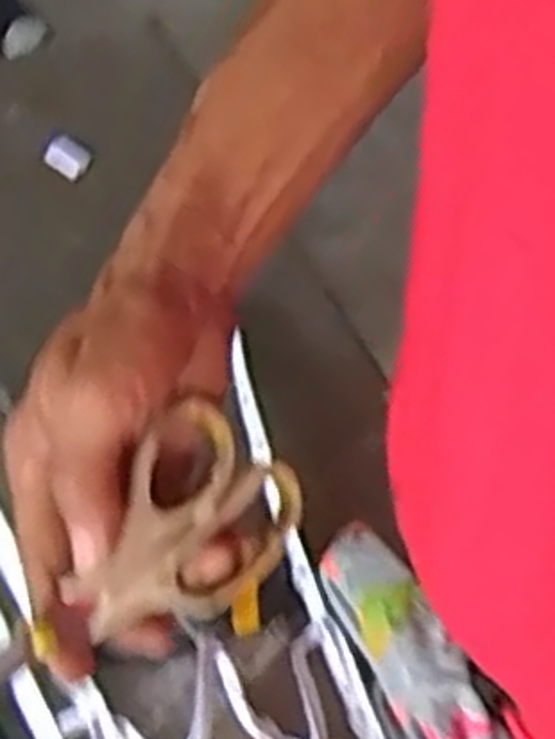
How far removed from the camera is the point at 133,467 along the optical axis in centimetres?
44.1

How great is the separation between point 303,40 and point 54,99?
15.39 inches

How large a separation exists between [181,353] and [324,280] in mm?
243

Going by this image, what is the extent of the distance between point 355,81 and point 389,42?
0.063 feet

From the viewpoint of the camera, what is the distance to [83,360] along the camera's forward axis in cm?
41.8

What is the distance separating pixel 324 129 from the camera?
46.8 cm

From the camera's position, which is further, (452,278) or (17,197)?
(17,197)

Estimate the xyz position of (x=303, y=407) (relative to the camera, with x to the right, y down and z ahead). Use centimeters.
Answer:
(1.4, 2.1, 66.1)

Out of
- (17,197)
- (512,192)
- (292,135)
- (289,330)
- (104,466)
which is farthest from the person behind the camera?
(17,197)

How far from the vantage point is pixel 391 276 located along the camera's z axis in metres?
0.685

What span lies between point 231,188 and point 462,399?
15.3cm

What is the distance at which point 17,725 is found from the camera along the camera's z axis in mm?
527

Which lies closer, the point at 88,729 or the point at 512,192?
the point at 512,192

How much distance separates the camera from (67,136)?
0.772 m

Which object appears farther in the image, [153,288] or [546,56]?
[153,288]

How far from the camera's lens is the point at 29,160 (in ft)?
2.523

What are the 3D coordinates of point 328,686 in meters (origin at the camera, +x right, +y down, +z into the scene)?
(0.024, 0.148, 0.546)

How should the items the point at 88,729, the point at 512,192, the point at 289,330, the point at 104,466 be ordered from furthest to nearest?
the point at 289,330 > the point at 88,729 > the point at 104,466 > the point at 512,192

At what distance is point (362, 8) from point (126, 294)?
0.458ft

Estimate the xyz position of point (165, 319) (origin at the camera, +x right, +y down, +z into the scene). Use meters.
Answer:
(-0.040, -0.017, 0.435)

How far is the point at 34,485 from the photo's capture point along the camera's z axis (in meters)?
0.425

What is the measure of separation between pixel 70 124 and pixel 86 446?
430mm

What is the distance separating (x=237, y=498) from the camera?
1.524 feet
